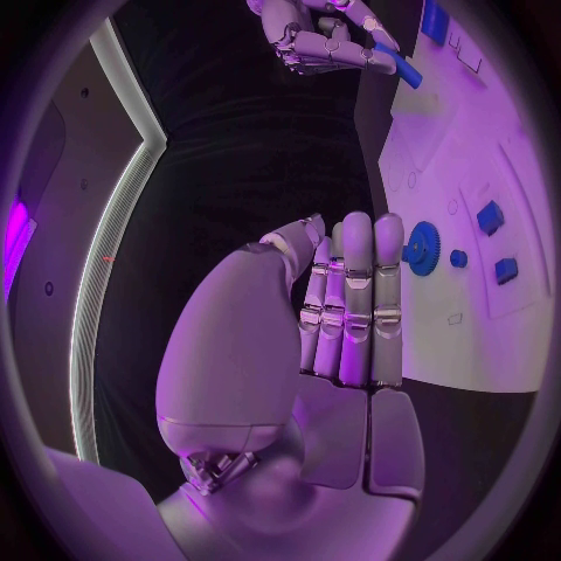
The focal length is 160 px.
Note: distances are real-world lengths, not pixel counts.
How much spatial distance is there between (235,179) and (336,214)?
0.599m

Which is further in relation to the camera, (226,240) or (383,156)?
(226,240)

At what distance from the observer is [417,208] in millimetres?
181

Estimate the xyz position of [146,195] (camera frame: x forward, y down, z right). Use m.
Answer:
(0.973, -0.570, -1.144)

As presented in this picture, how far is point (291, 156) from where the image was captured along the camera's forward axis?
82.4 centimetres

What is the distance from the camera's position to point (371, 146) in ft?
1.179

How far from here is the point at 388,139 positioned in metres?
0.245

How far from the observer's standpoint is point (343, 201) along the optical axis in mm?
734

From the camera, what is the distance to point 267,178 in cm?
81.8

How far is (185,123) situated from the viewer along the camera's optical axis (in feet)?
3.269

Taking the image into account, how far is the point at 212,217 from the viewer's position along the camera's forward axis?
0.823 m

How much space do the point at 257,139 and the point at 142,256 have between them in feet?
3.320

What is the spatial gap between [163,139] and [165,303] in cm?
134.5

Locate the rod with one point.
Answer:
[399,69]

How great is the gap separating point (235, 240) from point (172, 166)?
3.049ft

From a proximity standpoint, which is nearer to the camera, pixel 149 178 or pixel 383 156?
pixel 383 156

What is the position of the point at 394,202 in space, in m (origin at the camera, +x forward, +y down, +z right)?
(0.258, -0.125, 0.225)

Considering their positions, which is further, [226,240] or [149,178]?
[149,178]
